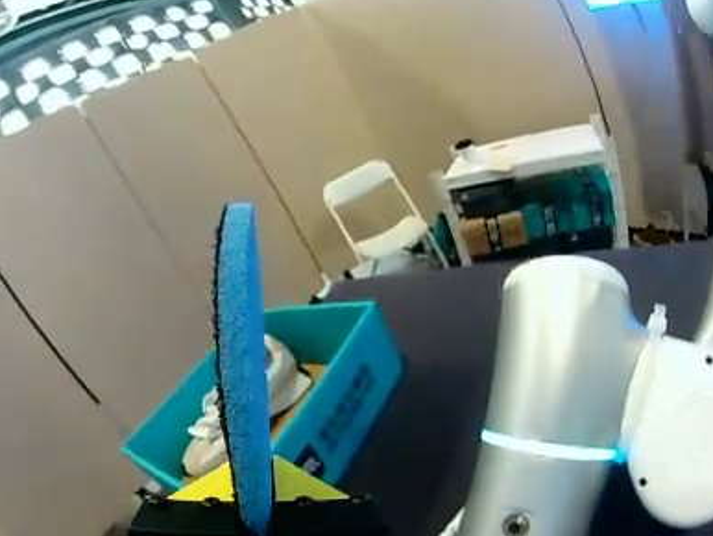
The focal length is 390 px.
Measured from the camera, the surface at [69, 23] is 4.48 m away.
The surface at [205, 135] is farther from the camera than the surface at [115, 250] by 0.48 m.
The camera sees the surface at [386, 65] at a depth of 2.12 m.
